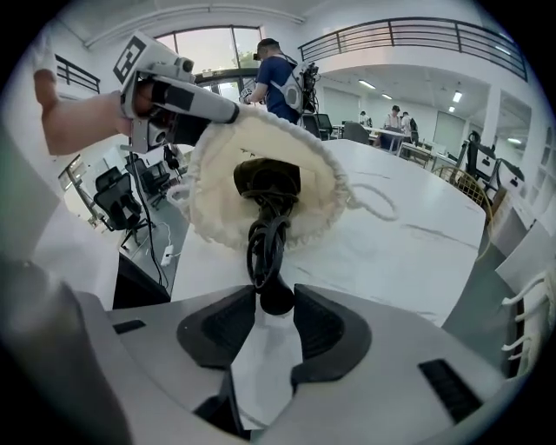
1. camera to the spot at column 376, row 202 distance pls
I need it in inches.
7.8 in
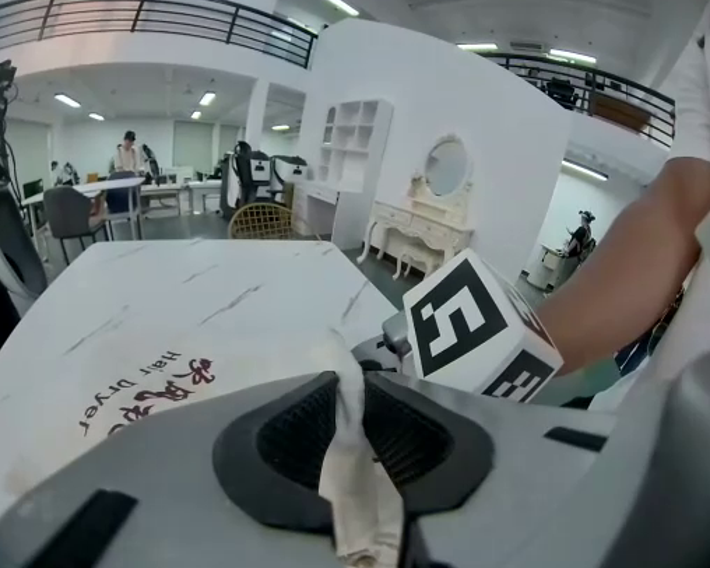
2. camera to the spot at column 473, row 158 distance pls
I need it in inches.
70.0 in
